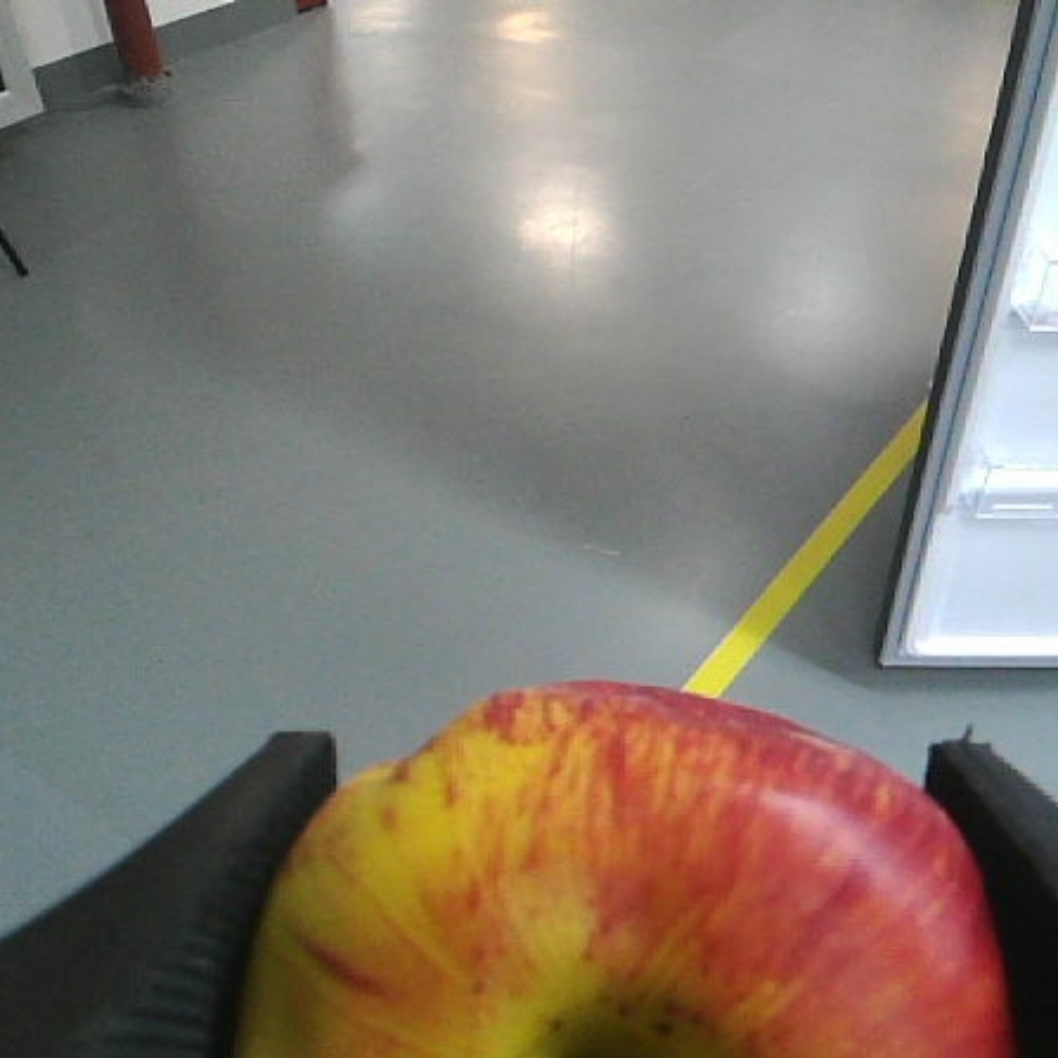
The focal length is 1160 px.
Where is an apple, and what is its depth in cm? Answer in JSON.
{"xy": [626, 910], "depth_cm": 9.0}
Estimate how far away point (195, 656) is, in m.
1.75
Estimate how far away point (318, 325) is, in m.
2.45
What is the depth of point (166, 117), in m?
3.23
